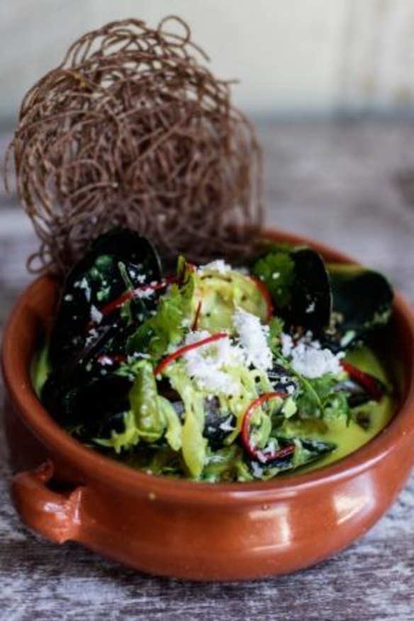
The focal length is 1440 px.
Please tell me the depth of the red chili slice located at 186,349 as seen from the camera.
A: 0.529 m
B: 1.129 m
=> A
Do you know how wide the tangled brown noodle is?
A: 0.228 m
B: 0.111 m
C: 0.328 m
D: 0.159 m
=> B
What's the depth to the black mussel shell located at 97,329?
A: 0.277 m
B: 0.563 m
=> B
